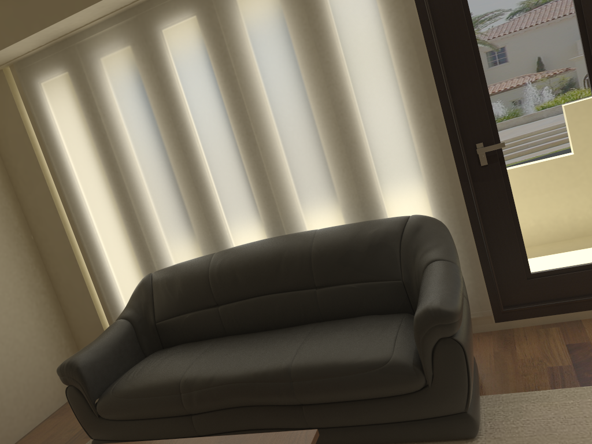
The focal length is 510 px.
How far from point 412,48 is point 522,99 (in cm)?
67

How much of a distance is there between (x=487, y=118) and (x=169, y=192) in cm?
214

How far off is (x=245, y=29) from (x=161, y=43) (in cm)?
61

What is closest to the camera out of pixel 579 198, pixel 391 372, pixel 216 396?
pixel 391 372

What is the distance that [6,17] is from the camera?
3.34 meters

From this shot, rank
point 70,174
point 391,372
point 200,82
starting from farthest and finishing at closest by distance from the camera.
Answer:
point 70,174, point 200,82, point 391,372

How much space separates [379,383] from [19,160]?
130 inches

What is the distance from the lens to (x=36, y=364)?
13.0ft

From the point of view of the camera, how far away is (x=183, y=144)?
349cm

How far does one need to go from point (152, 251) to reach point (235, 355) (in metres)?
1.36

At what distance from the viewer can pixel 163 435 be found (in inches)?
111

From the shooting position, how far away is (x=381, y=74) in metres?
2.96

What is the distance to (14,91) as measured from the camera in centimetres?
389

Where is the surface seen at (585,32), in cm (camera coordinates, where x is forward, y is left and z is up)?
(264, -149, 98)

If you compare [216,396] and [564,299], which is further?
[564,299]

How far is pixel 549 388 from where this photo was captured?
2.45m

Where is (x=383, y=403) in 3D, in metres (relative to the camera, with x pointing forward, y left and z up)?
(2.34, -0.40, -0.83)

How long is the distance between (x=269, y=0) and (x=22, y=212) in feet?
8.62

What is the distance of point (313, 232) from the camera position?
3090 mm

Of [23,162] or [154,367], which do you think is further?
[23,162]

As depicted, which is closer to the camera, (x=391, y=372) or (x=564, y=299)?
(x=391, y=372)

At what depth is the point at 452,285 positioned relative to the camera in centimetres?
237

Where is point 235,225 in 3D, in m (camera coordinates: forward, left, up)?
(3.53, 0.42, -0.02)
